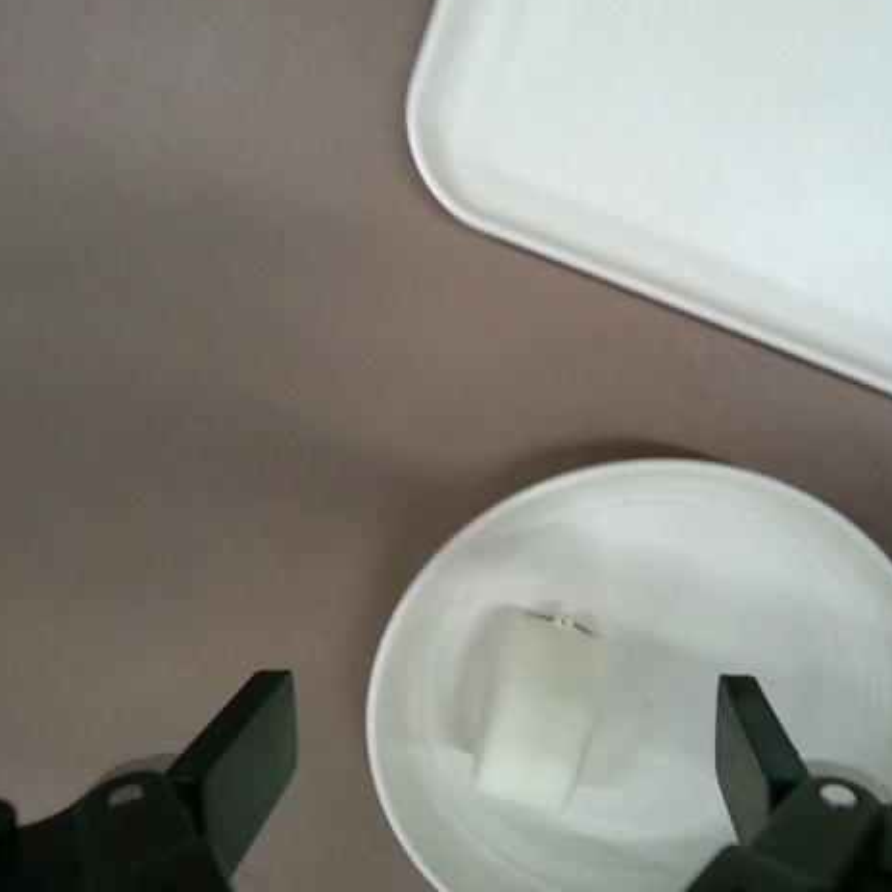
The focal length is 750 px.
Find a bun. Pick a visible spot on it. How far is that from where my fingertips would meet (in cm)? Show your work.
Where the fingertips would meet: pixel (505, 720), depth: about 16.4 cm
Bun: pixel (541, 729), depth: about 25.0 cm
Ahead = object depth - fingertip depth = 25.0 - 16.4 = 8.6 cm
Right of the fingertips: about 0.7 cm
Down from the fingertips: about 3.6 cm
Distance = sqrt(ahead^2 + right^2 + down^2) = sqrt(8.6^2 + 0.7^2 + 3.6^2) = 9.3 cm
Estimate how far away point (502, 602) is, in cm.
26.6
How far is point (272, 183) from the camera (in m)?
0.241
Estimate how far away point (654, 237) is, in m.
0.239
